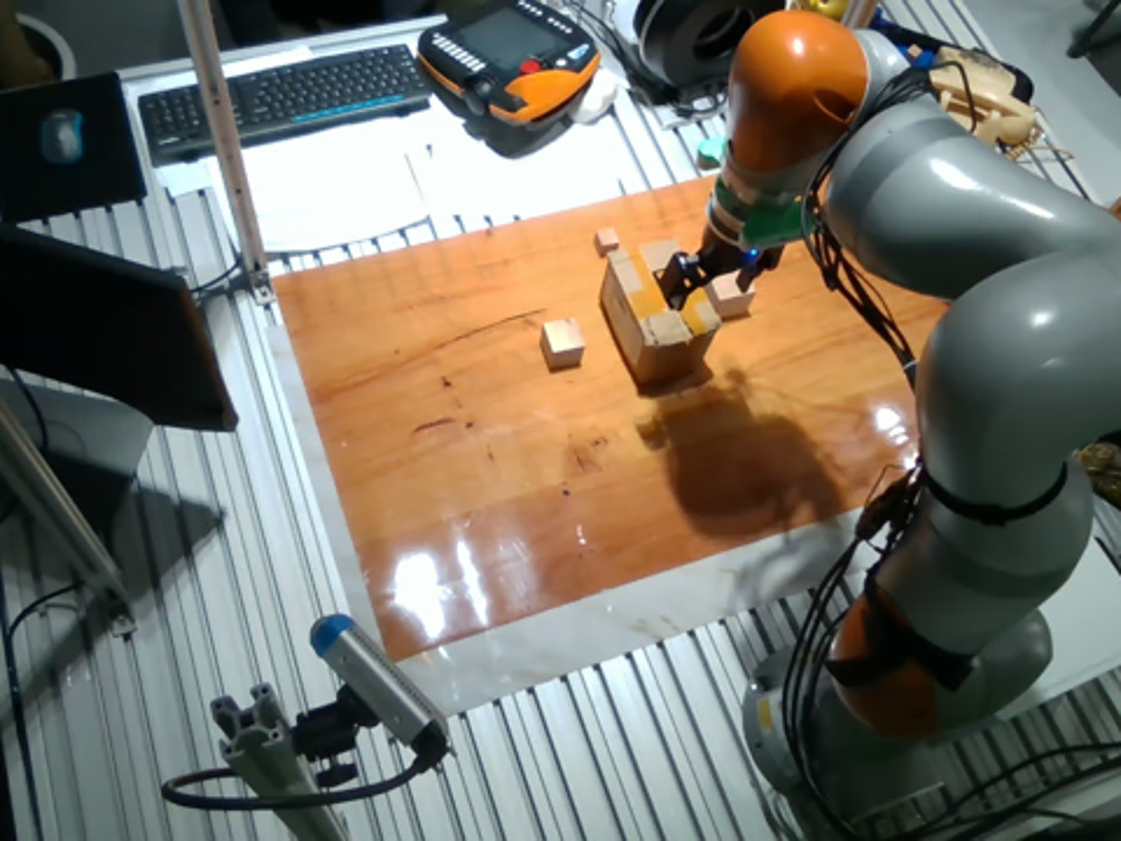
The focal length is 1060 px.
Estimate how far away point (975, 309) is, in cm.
73.0
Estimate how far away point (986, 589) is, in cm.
86.1
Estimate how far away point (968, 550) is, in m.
0.848
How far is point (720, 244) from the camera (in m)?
1.204
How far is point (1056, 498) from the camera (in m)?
0.789
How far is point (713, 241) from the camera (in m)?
1.213
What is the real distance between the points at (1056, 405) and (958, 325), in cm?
8.2
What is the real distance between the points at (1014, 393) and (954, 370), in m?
0.043
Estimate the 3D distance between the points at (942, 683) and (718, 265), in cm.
54.7
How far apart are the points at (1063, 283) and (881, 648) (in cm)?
37.2
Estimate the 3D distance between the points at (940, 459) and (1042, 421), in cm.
9.1
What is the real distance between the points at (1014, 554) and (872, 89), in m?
0.447
